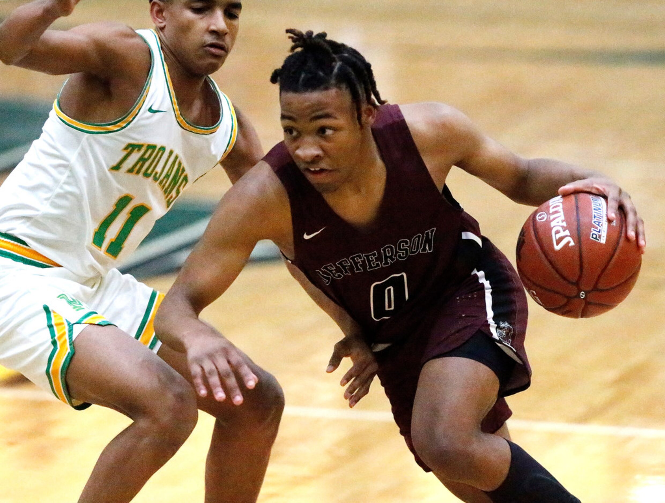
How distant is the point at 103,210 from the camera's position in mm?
7117

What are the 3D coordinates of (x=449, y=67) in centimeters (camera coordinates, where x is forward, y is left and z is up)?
(2512, -138, 218)

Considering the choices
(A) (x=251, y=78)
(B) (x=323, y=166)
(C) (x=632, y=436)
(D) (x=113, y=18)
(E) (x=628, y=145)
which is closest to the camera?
(B) (x=323, y=166)

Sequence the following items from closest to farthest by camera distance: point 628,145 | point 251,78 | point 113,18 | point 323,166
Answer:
point 323,166 < point 628,145 < point 251,78 < point 113,18

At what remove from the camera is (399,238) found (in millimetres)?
6820

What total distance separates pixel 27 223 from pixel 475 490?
1.81 m

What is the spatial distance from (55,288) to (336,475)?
2324 mm

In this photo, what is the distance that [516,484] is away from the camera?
661cm

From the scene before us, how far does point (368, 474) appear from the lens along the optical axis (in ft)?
29.3

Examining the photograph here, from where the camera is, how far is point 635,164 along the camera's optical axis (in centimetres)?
1781

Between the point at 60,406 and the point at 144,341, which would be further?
the point at 60,406

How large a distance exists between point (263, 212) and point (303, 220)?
6.9 inches

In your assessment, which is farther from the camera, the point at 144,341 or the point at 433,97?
the point at 433,97

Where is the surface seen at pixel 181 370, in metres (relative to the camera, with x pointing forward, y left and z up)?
(7.32, 0.52, -0.41)

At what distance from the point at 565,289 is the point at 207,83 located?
5.29ft

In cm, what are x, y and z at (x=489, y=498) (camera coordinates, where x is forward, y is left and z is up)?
(730, -54, -85)

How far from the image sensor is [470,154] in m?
6.94

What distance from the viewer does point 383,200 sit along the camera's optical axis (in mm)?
6781

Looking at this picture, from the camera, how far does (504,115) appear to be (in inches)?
823

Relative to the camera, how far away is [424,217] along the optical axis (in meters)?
6.87

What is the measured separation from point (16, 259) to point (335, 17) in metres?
22.7

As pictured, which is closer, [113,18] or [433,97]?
[433,97]

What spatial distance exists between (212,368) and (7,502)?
283cm
